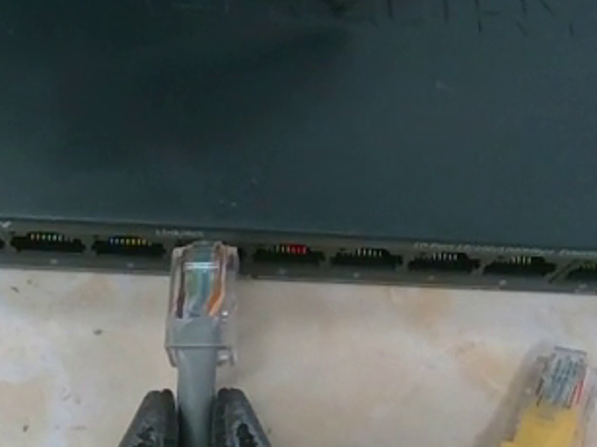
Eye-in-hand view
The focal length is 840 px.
Query: Pick the nearer of the point at (199,232) and the point at (370,284).
Result: the point at (199,232)
Query: Pick the nearer of the point at (129,140) and the point at (469,319).
Result: the point at (129,140)
Query: Pick the nearer of the point at (424,259) and the point at (6,205).
Result: the point at (6,205)
Query: distance from camera to the point at (386,150)? (in inches) Round it. Write numbers in words.
Result: six inches
